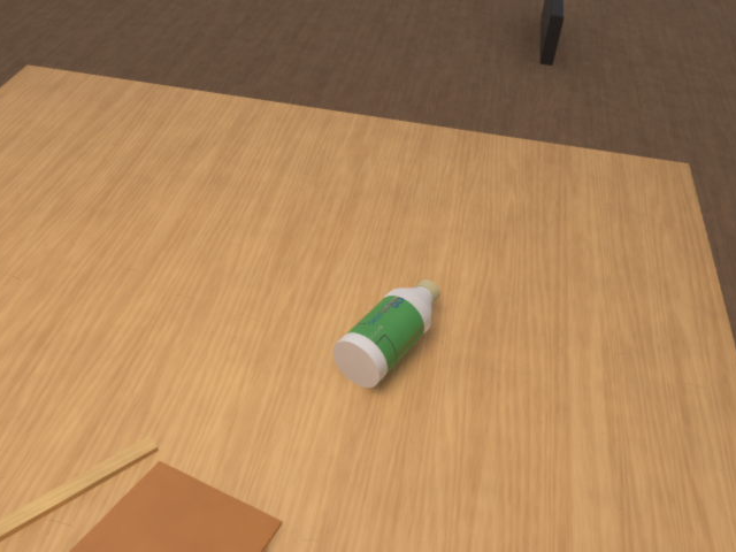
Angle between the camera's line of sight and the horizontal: 42°
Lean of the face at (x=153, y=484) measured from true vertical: 80°
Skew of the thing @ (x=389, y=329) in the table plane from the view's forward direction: 33°
